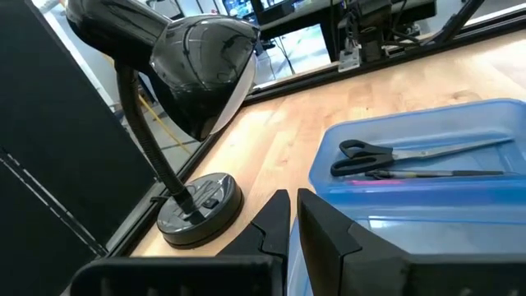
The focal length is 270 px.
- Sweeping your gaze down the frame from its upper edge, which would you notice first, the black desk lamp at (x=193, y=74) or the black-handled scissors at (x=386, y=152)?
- the black desk lamp
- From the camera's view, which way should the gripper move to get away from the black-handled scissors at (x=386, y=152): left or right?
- left
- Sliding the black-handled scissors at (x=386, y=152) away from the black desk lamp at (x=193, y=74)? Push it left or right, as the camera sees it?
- right
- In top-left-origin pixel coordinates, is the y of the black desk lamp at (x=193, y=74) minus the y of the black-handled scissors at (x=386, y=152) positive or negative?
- negative
